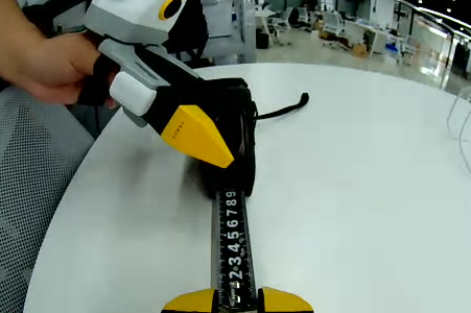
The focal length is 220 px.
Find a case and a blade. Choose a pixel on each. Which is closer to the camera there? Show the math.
Case: pixel (234, 137), depth ≈ 15.8 cm
Blade: pixel (234, 251), depth ≈ 12.7 cm
Comparison: 12.7 < 15.8
Answer: blade
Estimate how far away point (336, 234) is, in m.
0.164
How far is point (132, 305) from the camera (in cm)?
12.7
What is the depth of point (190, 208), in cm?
18.9
